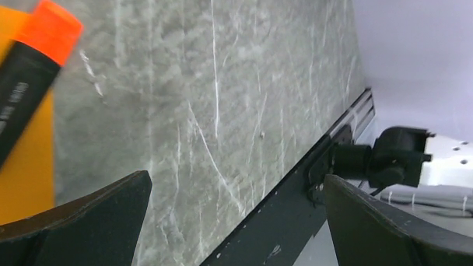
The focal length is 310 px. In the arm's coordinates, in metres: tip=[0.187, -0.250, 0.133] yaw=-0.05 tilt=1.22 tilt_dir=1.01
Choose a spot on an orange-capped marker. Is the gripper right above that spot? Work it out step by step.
Orange-capped marker: pixel (45, 40)
Spot straight below the gripper: (107, 173)
Gap right in the picture ≈ -0.052 m
Gap up in the picture ≈ 0.078 m
Picture right, in the arm's axes = (cos(yaw), sin(yaw)) = (cos(-0.05), sin(-0.05)) = (0.999, -0.050)
Picture up, in the arm's axes = (-sin(yaw), cos(yaw)) = (0.050, 0.999)
Move = gap right × picture right + gap up × picture up = -0.052 × (0.999, -0.050) + 0.078 × (0.050, 0.999) = (-0.048, 0.081) m
Target = tip + move = (0.187, -0.250) + (-0.048, 0.081) = (0.139, -0.169) m
Distance to move = √((-0.048)² + 0.081²) = 0.094 m
Lined up (within 0.02 m)? 0.094 ≥ 0.02, so no
